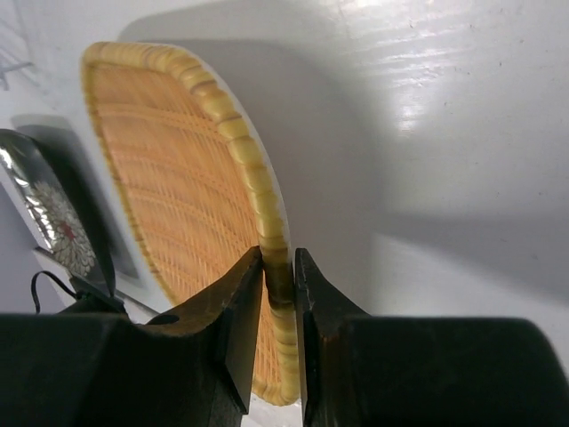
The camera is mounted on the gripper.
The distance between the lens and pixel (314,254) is 7.5 inches.
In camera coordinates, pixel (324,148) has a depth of 6.0 inches.
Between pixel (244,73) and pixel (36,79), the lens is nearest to pixel (244,73).
